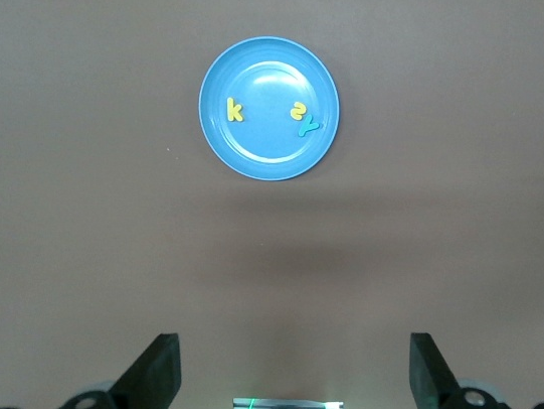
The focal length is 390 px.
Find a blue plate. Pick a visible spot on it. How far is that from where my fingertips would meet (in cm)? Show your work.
Where the fingertips would meet: pixel (296, 341), depth ≈ 16.4 cm
Blue plate: pixel (221, 140), depth ≈ 56.8 cm
Forward = object depth − fingertip depth = 56.8 − 16.4 = 40.4 cm
Right of the fingertips ≈ -13.4 cm
Down from the fingertips ≈ -14.0 cm
Total distance = √(forward² + right² + down²) = √(40.4² + (-13.4)² + (-14.0)²) = 44.8 cm
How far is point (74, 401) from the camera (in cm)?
10.3
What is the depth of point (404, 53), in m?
0.546
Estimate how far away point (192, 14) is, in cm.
54.1
